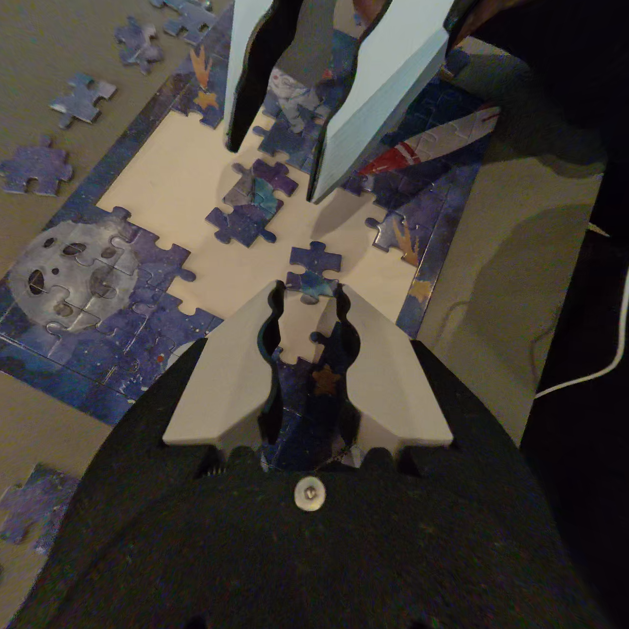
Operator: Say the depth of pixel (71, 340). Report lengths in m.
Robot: 0.137 m.
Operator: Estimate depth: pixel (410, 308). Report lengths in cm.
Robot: 15.9 cm.
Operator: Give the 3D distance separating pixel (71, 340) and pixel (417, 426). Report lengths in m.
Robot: 0.168 m.
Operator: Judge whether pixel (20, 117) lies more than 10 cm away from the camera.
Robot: Yep.
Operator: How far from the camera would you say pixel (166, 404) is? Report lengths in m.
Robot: 0.072 m.
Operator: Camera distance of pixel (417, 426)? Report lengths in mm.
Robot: 67 mm.
